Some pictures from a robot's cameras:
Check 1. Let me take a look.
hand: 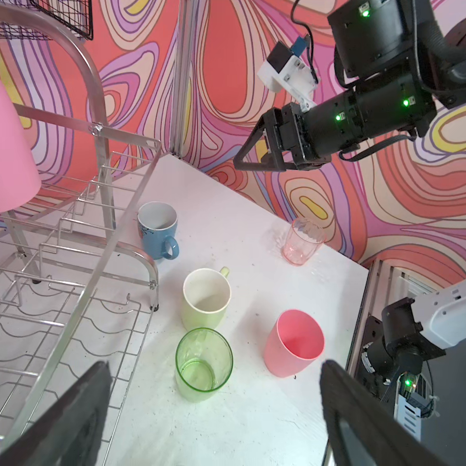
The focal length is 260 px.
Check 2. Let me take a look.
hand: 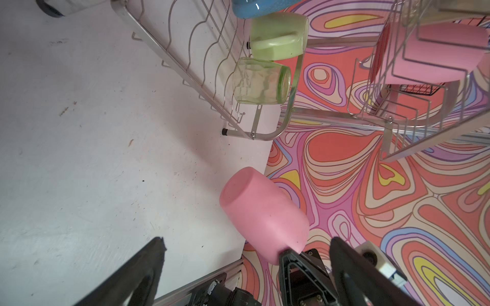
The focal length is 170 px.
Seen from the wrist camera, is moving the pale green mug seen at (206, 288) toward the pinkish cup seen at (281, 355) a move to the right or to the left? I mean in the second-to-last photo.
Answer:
Right
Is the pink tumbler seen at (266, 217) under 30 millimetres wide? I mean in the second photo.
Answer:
Nope
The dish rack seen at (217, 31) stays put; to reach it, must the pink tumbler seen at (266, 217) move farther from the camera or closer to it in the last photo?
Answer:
Farther
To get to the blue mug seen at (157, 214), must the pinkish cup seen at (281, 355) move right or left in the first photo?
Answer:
Left
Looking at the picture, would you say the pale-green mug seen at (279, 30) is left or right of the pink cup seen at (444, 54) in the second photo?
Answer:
Left
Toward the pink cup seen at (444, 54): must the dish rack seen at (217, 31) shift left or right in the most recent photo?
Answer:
Right
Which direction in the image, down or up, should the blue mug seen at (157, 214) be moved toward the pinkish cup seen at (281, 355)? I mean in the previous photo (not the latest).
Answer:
Down
